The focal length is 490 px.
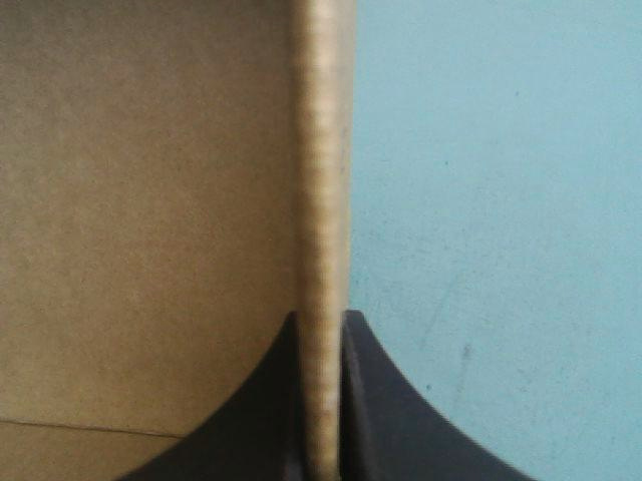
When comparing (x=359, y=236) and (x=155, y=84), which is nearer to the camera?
(x=155, y=84)

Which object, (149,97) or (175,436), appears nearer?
(149,97)

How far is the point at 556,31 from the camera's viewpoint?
1.423 feet

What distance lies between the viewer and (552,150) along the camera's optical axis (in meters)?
0.403

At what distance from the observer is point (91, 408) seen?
179 millimetres

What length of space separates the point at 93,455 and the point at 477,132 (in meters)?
0.347

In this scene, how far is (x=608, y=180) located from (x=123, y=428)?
0.384 m

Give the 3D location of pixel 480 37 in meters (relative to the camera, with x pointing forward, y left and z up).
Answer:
(0.432, -0.139, 0.156)

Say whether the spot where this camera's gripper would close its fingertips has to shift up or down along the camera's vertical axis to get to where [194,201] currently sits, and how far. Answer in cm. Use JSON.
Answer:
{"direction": "up", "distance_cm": 3.7}

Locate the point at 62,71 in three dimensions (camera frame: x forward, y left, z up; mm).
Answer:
(152, 78, 44)

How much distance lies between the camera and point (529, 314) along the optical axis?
1.207 ft

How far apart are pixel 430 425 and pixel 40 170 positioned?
14.4cm

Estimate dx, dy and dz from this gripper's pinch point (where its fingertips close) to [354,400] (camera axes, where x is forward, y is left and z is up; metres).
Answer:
(-0.039, -0.004, 0.002)

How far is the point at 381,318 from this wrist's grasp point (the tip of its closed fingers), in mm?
251

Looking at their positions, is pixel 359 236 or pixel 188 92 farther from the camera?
pixel 359 236

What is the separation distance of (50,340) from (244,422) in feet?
0.431

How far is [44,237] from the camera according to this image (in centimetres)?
16.6

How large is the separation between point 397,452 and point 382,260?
12.39 inches

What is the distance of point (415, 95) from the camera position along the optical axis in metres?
0.416

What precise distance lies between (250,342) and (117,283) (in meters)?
0.049

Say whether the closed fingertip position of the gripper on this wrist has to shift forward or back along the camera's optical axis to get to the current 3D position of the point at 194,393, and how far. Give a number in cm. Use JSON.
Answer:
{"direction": "forward", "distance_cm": 5.5}

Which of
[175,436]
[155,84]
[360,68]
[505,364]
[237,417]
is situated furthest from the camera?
[360,68]

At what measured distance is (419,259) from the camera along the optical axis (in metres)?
0.379

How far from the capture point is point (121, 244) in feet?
0.541

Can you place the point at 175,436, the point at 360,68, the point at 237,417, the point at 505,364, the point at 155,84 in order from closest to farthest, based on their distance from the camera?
1. the point at 237,417
2. the point at 155,84
3. the point at 175,436
4. the point at 505,364
5. the point at 360,68

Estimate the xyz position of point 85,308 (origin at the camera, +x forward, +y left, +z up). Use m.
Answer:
(0.171, 0.080, -0.031)

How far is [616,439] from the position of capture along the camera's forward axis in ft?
1.131
